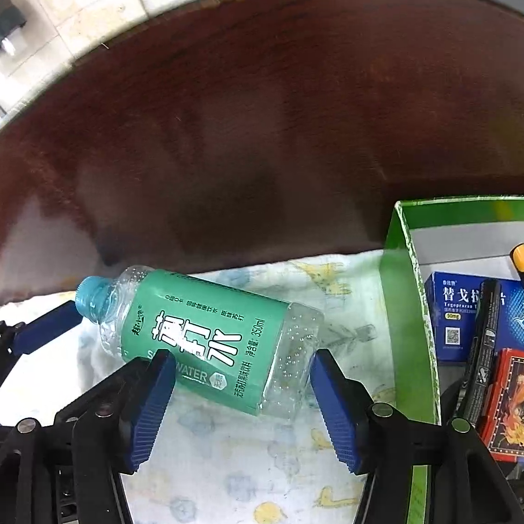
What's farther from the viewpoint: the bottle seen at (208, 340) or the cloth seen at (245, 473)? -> the cloth
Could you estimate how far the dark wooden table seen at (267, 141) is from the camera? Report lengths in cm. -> 9.9 cm
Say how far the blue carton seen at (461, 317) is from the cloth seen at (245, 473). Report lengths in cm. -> 15.6 cm
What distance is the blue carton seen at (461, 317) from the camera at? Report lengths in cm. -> 12.6 cm
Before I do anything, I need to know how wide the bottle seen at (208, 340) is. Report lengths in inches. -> 1.8 in
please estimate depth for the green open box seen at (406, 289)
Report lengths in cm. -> 11.3 cm
